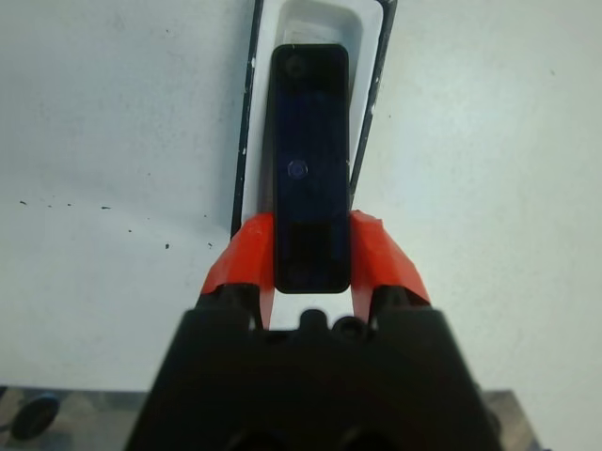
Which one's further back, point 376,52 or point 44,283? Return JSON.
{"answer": "point 44,283"}
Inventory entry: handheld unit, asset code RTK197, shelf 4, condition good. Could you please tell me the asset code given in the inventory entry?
The asset code is RTK197.
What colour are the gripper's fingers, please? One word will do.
Red
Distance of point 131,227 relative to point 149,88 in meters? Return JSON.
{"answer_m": 0.062}
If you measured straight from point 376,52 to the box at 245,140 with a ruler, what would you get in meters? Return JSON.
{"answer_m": 0.060}
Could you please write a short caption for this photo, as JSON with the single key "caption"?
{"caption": "A gripper holds a slim black object above a white-lined tray on a pale surface"}
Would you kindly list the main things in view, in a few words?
Gripper, slim dark object, white-lined tray, pale surface
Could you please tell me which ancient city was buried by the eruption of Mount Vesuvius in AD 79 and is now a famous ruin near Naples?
Pompeii
